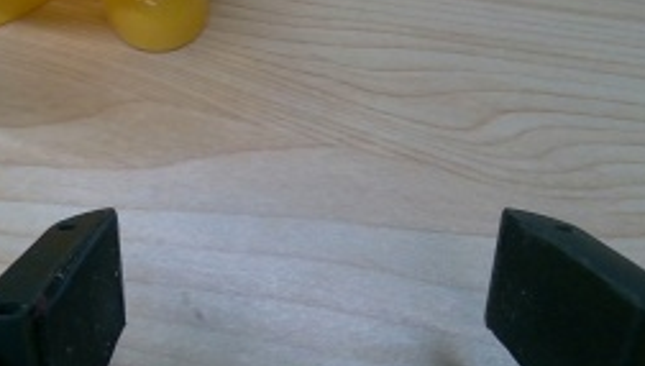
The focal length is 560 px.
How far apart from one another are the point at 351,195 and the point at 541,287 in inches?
2.28

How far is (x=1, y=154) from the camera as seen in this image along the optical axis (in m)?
0.139

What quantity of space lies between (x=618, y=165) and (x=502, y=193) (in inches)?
1.23

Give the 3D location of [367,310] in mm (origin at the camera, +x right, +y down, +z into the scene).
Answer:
(9, 27, 119)

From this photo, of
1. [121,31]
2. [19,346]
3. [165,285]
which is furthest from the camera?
[121,31]

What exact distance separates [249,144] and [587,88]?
0.093 metres

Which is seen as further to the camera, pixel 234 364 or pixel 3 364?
pixel 234 364

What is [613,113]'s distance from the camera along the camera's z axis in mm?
157

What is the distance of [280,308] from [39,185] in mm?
69

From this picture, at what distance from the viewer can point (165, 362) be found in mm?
109

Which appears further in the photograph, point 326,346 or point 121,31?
point 121,31

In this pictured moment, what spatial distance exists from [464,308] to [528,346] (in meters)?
0.033

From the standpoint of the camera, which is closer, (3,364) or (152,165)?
(3,364)

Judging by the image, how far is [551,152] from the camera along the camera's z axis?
5.83 inches

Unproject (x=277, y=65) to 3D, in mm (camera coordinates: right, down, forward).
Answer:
(-13, -33, 162)

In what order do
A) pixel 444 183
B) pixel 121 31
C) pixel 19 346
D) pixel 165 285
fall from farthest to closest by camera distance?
pixel 121 31 > pixel 444 183 > pixel 165 285 > pixel 19 346

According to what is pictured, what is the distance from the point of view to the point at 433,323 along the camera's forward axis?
11.9 centimetres

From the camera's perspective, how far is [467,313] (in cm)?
12.0

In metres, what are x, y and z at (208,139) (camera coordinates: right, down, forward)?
(-0.030, -0.011, 0.145)

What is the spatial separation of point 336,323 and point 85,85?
98 millimetres

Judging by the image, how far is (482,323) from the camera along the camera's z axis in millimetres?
119

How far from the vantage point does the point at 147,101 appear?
152mm

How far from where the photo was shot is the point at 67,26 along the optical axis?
0.169 meters
